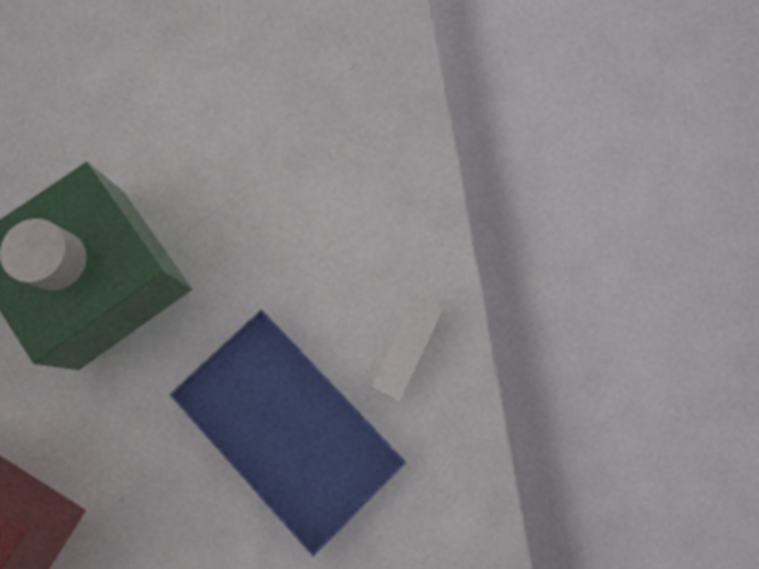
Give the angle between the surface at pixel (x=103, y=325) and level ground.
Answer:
about 89 deg
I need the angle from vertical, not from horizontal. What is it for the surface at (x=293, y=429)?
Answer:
about 90 deg
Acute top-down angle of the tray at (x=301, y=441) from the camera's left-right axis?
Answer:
about 46 deg
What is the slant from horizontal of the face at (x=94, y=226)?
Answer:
about 0 deg
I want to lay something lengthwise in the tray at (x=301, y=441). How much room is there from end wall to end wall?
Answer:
about 15cm
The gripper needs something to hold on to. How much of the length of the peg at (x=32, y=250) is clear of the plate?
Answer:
about 3cm
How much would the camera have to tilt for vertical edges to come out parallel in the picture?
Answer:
about 78 deg
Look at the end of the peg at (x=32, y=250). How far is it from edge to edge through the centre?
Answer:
about 4cm
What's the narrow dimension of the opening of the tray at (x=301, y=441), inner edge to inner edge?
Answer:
about 8cm
